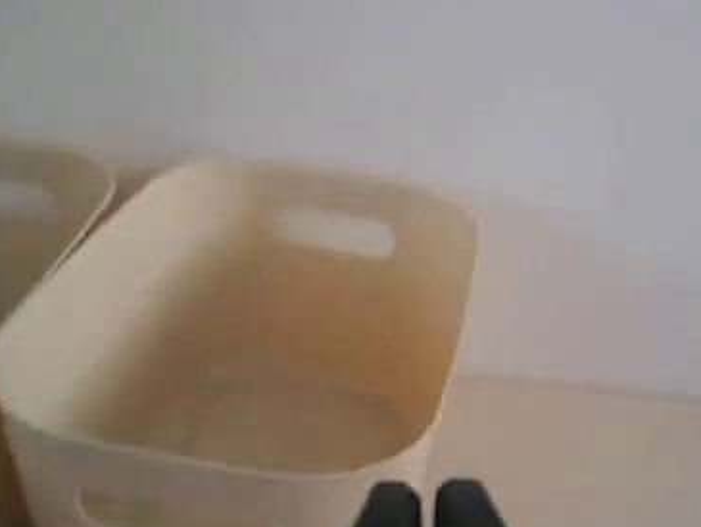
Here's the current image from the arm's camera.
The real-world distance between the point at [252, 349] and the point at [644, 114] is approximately 28 cm.
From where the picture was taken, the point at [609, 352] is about 59 cm away.
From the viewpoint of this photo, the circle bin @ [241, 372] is 61 cm away.
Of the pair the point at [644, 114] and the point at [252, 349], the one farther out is the point at [252, 349].
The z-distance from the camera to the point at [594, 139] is 52 cm.
